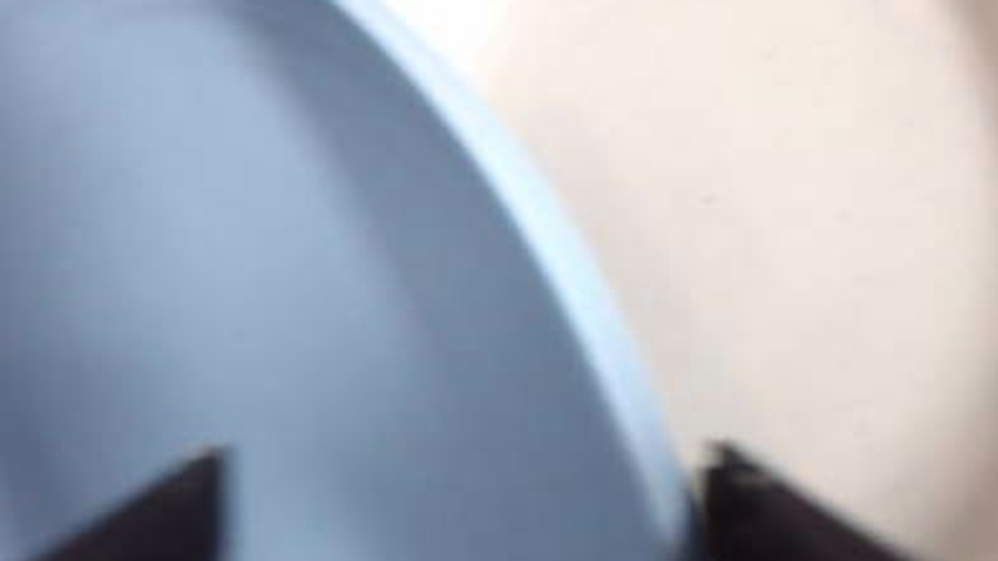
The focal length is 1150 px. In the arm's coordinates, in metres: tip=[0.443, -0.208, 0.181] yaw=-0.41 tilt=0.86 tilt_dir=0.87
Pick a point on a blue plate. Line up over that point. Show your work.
Blue plate: pixel (222, 376)
Where the gripper would land: (401, 535)
Error right in the picture ~ -0.025 m
Error up in the picture ~ 0.026 m
Picture right, in the arm's axes = (cos(yaw), sin(yaw)) = (cos(-0.41), sin(-0.41)) = (0.917, -0.399)
Picture up, in the arm's axes = (-sin(yaw), cos(yaw)) = (0.399, 0.917)
Move = error right * picture right + error up * picture up = -0.025 * (0.917, -0.399) + 0.026 * (0.399, 0.917) = (-0.013, 0.034) m
Goal = tip + move = (0.443, -0.208) + (-0.013, 0.034) = (0.430, -0.174) m
Distance to move = sqrt((-0.013)**2 + 0.034**2) = 0.036 m
Already lined up (within 0.02 m)? 0.036 >= 0.02, so no
